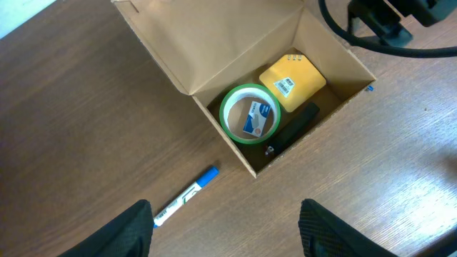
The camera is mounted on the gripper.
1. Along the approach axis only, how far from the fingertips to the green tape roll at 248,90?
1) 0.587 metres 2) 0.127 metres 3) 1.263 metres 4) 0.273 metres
4) 0.273 metres
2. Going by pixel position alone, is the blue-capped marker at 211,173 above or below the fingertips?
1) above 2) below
1) above
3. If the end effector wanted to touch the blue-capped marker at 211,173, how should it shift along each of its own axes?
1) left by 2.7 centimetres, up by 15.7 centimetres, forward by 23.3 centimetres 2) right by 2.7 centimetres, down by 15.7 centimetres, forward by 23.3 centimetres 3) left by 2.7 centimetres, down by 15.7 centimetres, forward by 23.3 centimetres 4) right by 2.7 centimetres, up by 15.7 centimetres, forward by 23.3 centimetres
3) left by 2.7 centimetres, down by 15.7 centimetres, forward by 23.3 centimetres
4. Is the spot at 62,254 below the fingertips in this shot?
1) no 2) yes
2) yes
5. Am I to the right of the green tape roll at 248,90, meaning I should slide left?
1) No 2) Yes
1) No
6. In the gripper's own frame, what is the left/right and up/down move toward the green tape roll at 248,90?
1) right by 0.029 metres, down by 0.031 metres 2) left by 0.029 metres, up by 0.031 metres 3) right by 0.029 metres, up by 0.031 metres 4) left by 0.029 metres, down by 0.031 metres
1) right by 0.029 metres, down by 0.031 metres
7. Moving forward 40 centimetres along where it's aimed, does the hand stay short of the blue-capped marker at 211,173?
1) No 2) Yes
1) No
